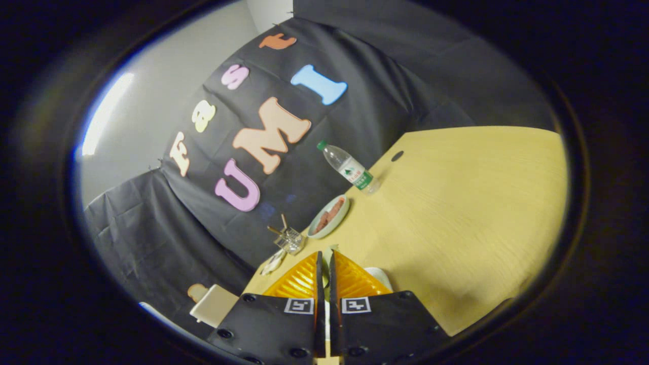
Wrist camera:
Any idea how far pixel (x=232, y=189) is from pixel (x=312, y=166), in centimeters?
54.7 cm.

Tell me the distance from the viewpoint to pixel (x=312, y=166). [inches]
33.7 in.

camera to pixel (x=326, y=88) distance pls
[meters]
0.732 m.

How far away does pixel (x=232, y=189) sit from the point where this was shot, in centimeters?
93.0 cm.

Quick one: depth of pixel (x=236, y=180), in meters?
0.914 m.

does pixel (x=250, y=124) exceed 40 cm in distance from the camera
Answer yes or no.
Yes.

